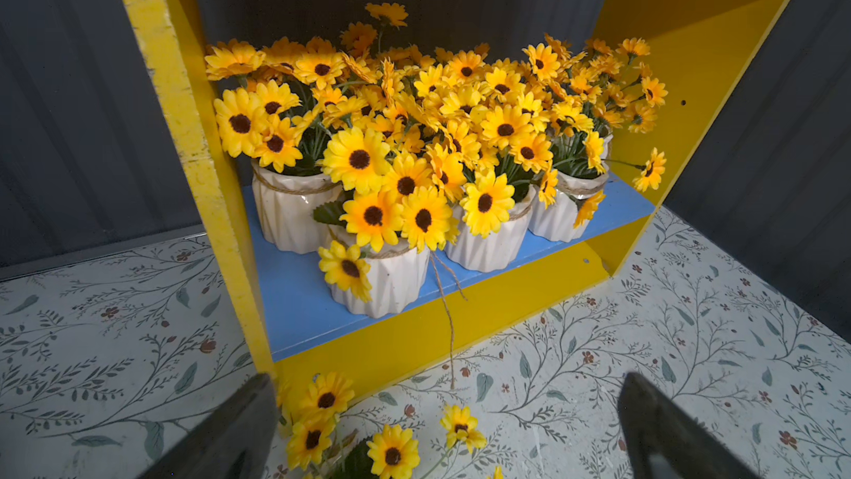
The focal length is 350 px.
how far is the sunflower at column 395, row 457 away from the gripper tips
roughly 7.6 in
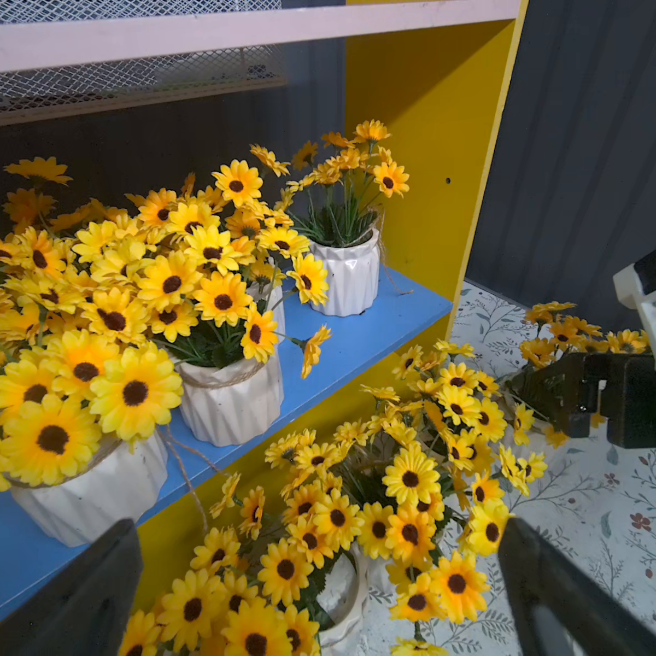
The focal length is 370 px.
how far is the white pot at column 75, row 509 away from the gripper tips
roughly 8.0 in
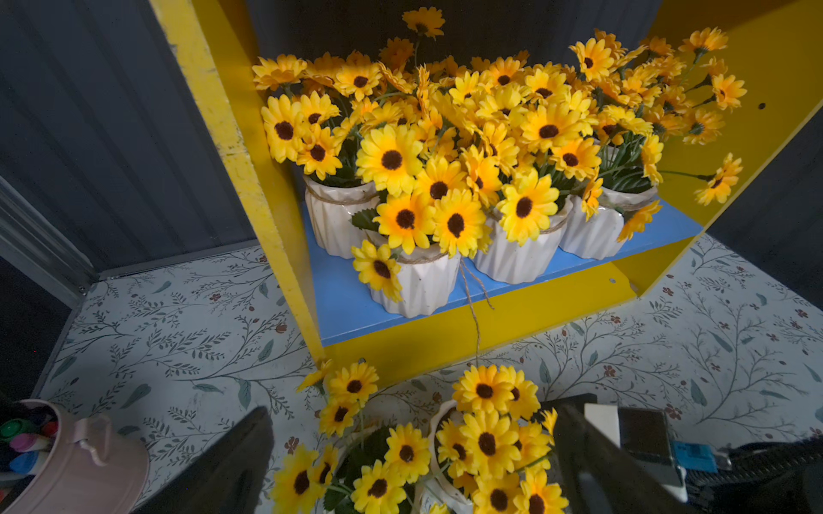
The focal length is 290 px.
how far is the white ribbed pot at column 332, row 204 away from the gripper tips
roughly 8.4 in
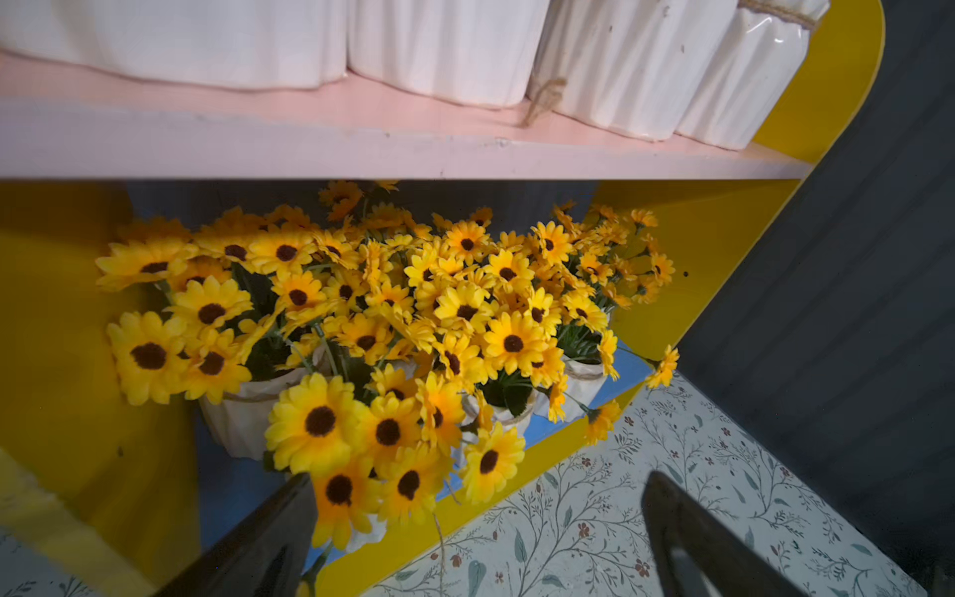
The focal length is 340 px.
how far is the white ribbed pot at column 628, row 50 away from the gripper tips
roughly 6.8 in
